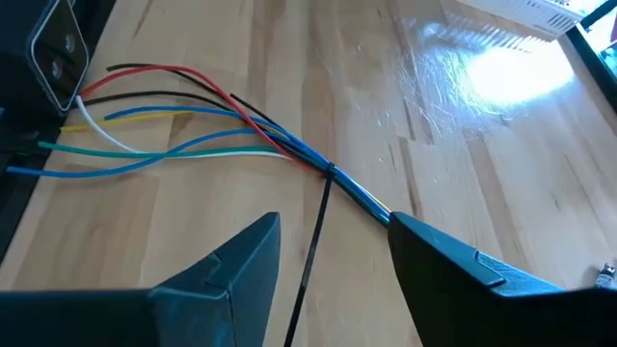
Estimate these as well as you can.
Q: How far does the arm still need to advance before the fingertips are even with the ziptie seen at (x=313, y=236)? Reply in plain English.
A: The gripper's remaining advance to be level with the ziptie seen at (x=313, y=236) is 7.5 centimeters.
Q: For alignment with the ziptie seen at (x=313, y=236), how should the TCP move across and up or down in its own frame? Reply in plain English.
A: Aligning the claw with the ziptie seen at (x=313, y=236) in the end effector's frame takes 0.8 centimeters to the left and 5.0 centimeters down.
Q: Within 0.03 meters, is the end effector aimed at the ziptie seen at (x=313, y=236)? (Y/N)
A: N
